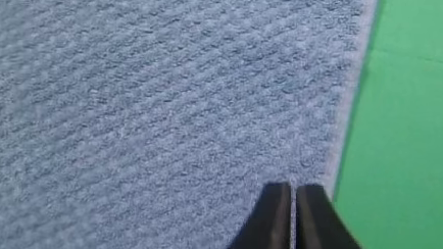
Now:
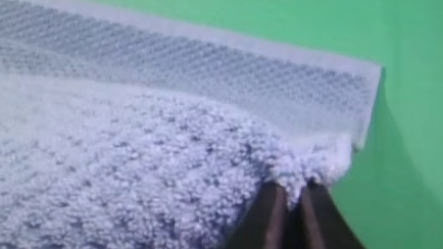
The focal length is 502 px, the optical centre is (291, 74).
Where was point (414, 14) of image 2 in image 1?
out of view
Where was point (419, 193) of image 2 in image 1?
out of view
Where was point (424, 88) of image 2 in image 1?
out of view
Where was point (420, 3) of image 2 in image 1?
out of view
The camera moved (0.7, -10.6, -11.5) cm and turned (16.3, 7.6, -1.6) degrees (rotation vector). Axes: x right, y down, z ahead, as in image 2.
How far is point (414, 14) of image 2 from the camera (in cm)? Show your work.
Same point in image 1: out of view, so can't triangulate
Depth ~ 43.7 cm
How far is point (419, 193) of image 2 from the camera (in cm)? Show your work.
Same point in image 1: out of view, so can't triangulate
Depth ~ 38.4 cm
